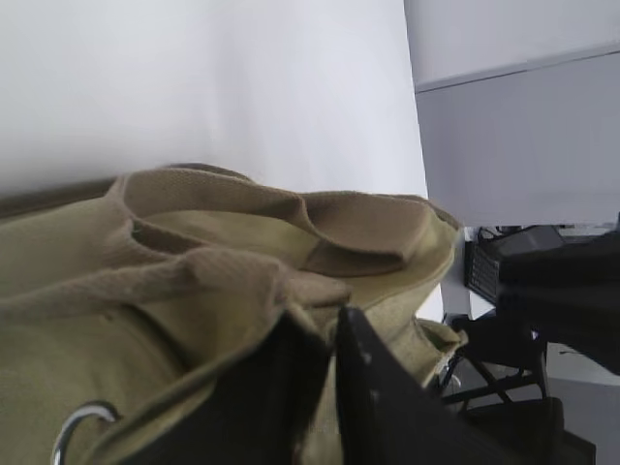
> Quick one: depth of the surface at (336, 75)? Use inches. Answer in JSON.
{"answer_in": 15.9}
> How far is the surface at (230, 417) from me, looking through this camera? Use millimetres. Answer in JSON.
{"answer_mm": 72}
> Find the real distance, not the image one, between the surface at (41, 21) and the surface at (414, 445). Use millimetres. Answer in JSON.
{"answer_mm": 208}
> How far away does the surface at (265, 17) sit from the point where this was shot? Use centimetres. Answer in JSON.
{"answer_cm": 32.4}
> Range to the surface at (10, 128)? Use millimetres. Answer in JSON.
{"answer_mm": 184}
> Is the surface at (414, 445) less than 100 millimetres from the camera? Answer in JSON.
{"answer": true}
